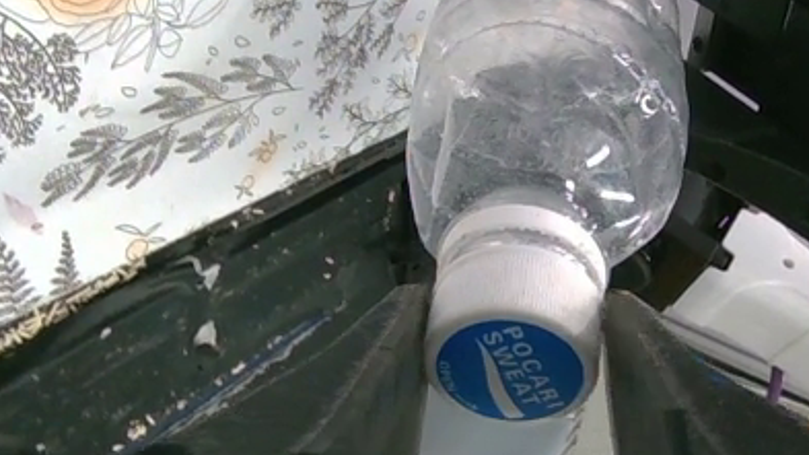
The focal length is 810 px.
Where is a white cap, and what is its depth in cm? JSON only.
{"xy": [513, 338], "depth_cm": 12.7}
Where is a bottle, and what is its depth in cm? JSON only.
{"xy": [546, 141], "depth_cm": 15.4}
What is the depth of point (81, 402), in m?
0.288
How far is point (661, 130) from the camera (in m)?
0.170
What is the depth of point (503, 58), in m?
0.160
